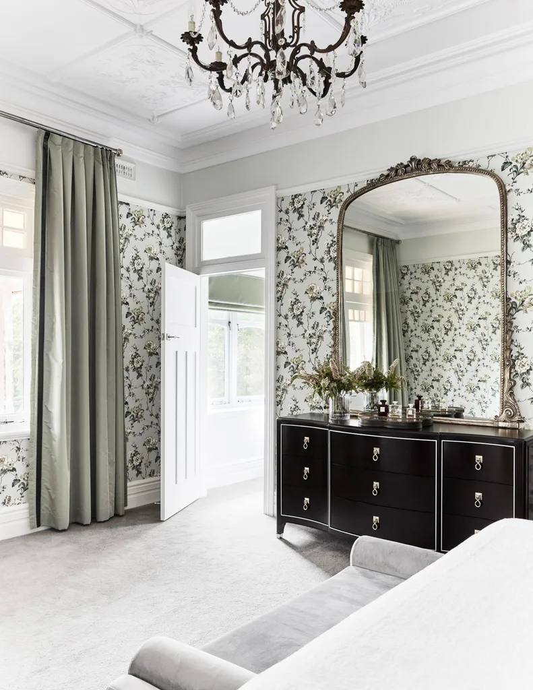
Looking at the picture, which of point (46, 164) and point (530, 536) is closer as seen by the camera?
point (530, 536)

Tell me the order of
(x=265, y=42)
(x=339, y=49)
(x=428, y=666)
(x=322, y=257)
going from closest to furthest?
(x=428, y=666)
(x=265, y=42)
(x=339, y=49)
(x=322, y=257)

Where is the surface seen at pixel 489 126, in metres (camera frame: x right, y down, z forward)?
(1.31, -1.28, 3.35)

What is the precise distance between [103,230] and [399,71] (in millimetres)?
2286

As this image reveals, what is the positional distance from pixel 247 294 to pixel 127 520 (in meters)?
2.73

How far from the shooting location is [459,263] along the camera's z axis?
11.3 ft

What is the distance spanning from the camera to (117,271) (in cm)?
430

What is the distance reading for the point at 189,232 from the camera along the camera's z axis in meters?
4.94

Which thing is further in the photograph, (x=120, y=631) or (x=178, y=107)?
(x=178, y=107)

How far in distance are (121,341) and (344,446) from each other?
1.91m

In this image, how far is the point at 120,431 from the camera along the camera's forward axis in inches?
169

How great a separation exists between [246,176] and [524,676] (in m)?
4.21

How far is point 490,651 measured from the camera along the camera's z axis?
92cm

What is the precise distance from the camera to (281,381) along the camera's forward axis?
171 inches

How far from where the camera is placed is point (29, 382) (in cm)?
397

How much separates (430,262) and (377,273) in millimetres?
370

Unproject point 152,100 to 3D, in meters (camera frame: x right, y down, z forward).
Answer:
(-0.82, -1.75, 4.11)

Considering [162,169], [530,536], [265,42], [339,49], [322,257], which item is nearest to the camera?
[530,536]

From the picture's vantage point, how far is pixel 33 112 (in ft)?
12.7

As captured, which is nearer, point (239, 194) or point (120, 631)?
point (120, 631)

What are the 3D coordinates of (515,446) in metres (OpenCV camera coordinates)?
(1.23, 0.50, 2.82)

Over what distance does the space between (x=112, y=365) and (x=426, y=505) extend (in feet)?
7.96

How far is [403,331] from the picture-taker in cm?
368
